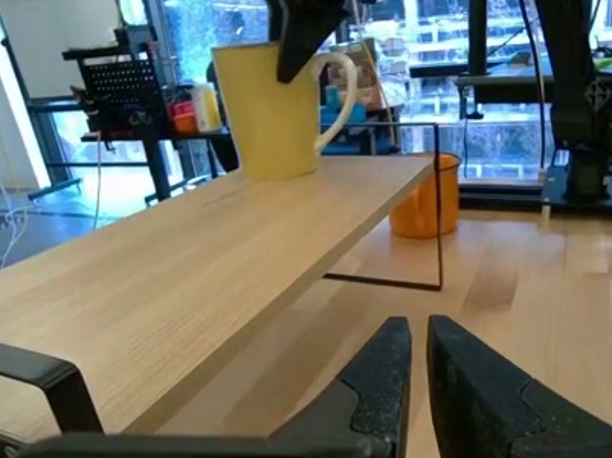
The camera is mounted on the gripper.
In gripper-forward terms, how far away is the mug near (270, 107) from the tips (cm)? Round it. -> 36cm forward.
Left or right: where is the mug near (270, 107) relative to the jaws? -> Going by the photo, left.
